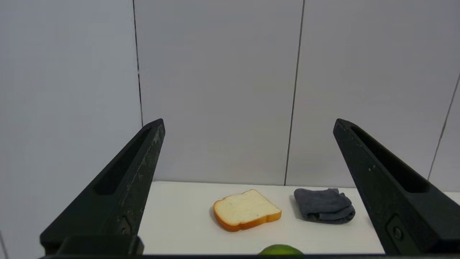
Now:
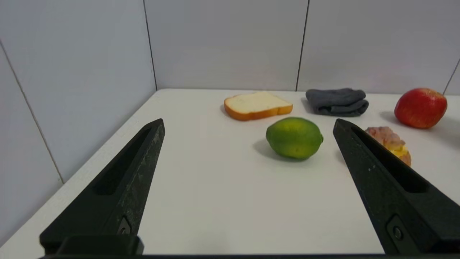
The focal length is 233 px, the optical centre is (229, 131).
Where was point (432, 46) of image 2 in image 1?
[406, 147]
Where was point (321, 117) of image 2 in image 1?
[310, 224]
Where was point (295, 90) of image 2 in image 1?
[284, 184]
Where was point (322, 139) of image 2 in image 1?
out of view
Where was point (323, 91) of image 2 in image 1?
[310, 194]
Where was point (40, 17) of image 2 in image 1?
[38, 167]
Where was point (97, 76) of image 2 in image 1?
hidden
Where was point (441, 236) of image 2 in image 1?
on the gripper
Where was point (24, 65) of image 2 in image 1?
[11, 224]
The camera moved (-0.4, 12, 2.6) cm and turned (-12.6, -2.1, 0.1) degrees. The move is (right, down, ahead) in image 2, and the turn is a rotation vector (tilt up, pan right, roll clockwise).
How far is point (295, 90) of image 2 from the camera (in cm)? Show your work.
In image 1: (284, 184)
Lens distortion: small
With the camera's turn undone = (284, 184) rotated by (12.6, 2.1, -0.1) degrees = (292, 132)
Disparity in y = 132 − 90 = 42 px
Pixels from centre = 132 − 131 = 1 px
Depth = (focal length × move down − pixels from centre × move ahead) / disparity = (233 × 12 − 1 × 2.6) / 42 = (2796 − 2.6) / 42 = 2793.4 / 42 = 66.5 cm
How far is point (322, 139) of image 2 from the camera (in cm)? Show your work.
In image 1: out of view, so can't triangulate
Depth by eye ≈ 35.2 cm
